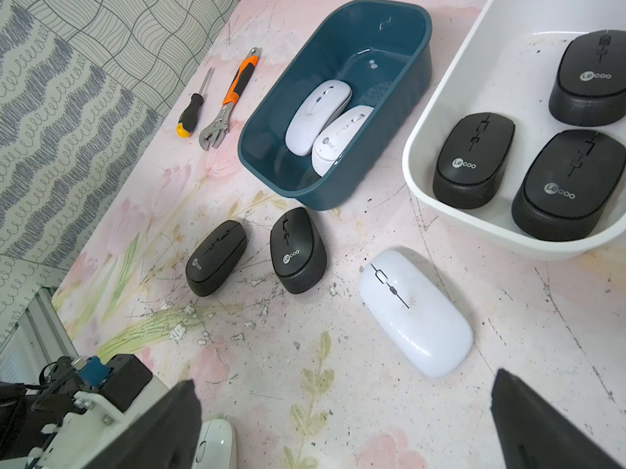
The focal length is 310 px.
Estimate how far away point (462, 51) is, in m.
0.29
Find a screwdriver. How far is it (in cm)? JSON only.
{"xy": [189, 114], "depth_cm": 56.1}
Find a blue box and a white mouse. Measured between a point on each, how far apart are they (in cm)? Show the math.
Blue box: at (367, 47), depth ≈ 43.1 cm
White mouse: at (425, 325), depth ≈ 25.0 cm
Offset in the image plane ≈ 30.5 cm
Depth offset = 43.1 − 25.0 = 18.1 cm
Distance = √(offset in the image plane² + depth offset²) = √(30.5² + 18.1²) = 35.5 cm
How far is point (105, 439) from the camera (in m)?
0.22
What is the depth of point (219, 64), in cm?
62.4
